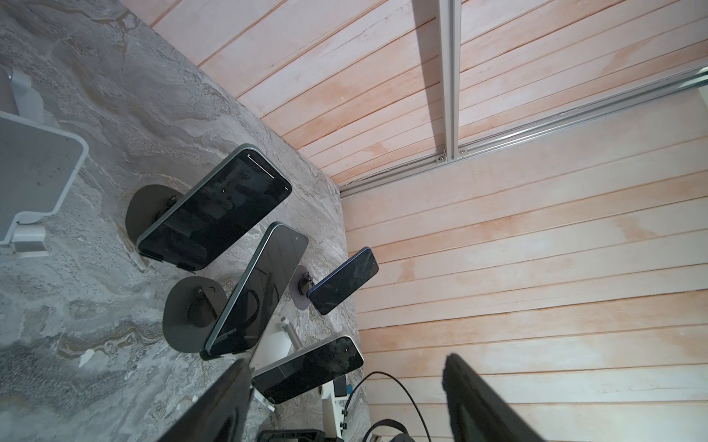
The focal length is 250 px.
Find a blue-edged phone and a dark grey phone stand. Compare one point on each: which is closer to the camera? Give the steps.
Blue-edged phone: at (355, 272), depth ≈ 48.7 cm
Dark grey phone stand: at (156, 197), depth ≈ 28.6 cm
Depths: 28.6 < 48.7
Closer to the camera: dark grey phone stand
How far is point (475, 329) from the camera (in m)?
0.701
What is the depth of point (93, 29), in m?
0.266
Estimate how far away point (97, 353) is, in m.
0.214
